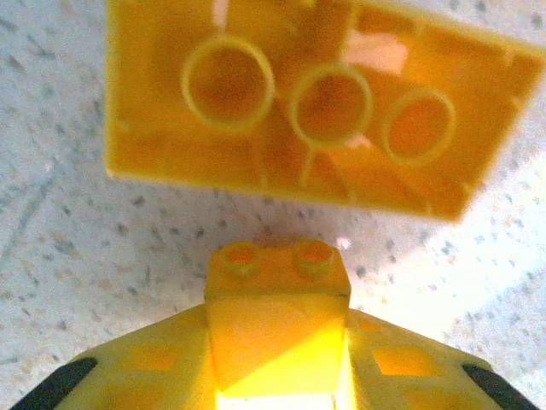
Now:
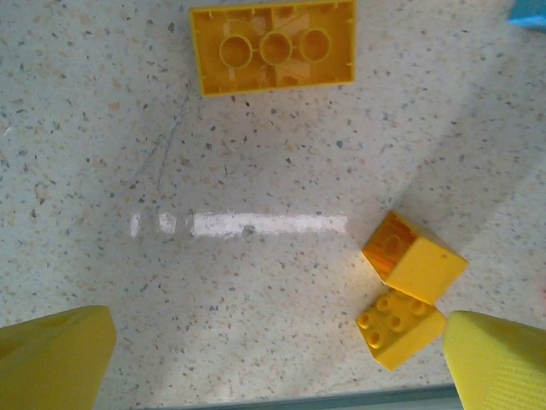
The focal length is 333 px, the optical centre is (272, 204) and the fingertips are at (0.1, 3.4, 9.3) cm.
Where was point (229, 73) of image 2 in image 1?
[196, 132]
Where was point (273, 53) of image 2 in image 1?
[318, 114]
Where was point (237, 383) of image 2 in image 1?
out of view
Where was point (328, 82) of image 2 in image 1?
[410, 211]
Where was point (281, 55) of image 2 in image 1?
[337, 125]
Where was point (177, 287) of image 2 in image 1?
out of view
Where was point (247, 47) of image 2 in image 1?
[262, 82]
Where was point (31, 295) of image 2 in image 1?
out of view
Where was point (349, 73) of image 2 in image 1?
[458, 207]
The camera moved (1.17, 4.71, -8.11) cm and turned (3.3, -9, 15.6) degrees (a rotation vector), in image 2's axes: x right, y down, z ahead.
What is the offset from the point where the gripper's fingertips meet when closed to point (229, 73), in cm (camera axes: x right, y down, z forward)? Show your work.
Match in image 1: (196, 132)
Lens distortion: small
Corrected for the turn = (196, 132) rotated by (-3.3, 9, -15.6) degrees = (236, 169)
Disparity in y = 169 − 73 = 96 px
Pixels from centre = 169 − 204 = -35 px
Depth = (focal length × move down − pixels from centre × move ahead) / disparity = (333 × 4.71 − (-35) × (-8.11)) / 96 = (1568.43 − 283.85) / 96 = 1284.58 / 96 = 13.4 cm
Right of the camera = (x − centre x) × depth / focal length = (229 − 272) × 13.4 / 333 = -1.7 cm
Down from the camera = (y − centre y) × depth / focal length = (73 − 204) × 13.4 / 333 = -5.3 cm
Offset = (right, down, depth) − fingertips = (-1.7, -5.3, 13.4) − (0.1, 3.4, 9.3) = (-1.8, -8.7, 4.1) cm
Between the fingers? no
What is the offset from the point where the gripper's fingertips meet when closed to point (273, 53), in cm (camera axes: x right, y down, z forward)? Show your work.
Match in image 1: (318, 114)
Lens distortion: small
Corrected for the turn = (318, 114) rotated by (-3.3, 9, -15.6) degrees = (347, 116)
Disparity in x = 347 − 273 = 74 px
Pixels from centre = 347 − 272 = 75 px
Depth = (focal length × move right − pixels from centre × move ahead) / disparity = (333 × 1.17 − 75 × (-8.11)) / 74 = (389.61 − (-608.25)) / 74 = 997.86 / 74 = 13.5 cm
Right of the camera = (x − centre x) × depth / focal length = (273 − 272) × 13.5 / 333 = 0.0 cm
Down from the camera = (y − centre y) × depth / focal length = (53 − 204) × 13.5 / 333 = -6.1 cm
Offset = (right, down, depth) − fingertips = (0.0, -6.1, 13.5) − (0.1, 3.4, 9.3) = (-0.1, -9.5, 4.2) cm
Between the fingers? no
